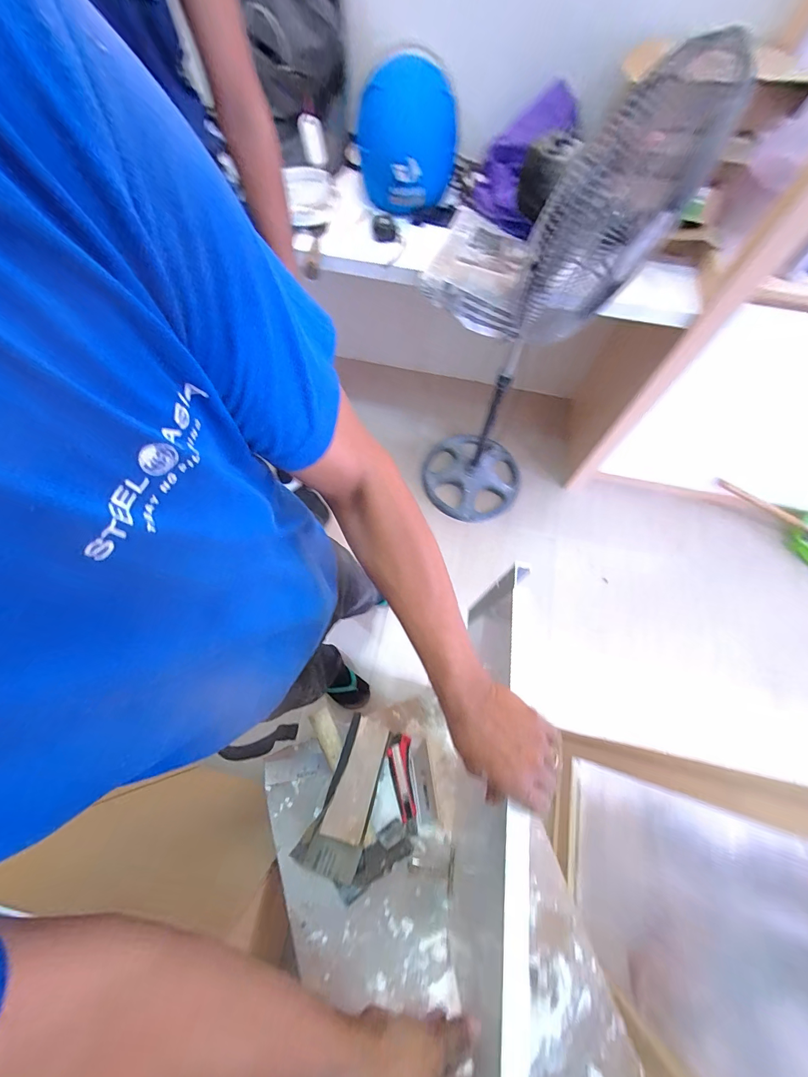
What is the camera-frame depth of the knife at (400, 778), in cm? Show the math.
Edge pixels: (398, 735), (405, 823)
Actual size across the view ≈ 16.1 cm
Apparent size = √((405 − 398)² + (823 − 735)²) = 88 px
Focal length ≈ 380 px
Depth = focal length × actual size ÷ apparent size = 380 × 16.1 ÷ 88 = 69.5 cm
